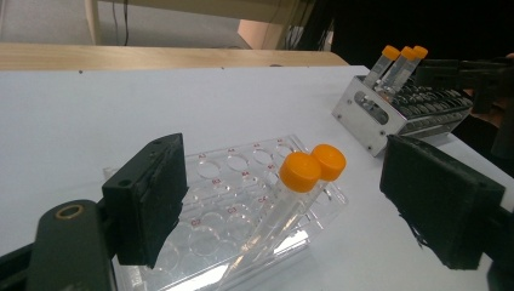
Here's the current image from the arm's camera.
Estimate how far from the lens the orange cap @ (301, 169) is. [mm] Digits only.

138

Can you estimate how wide the orange cap @ (301, 169) actually is in mm? Digits only.

19

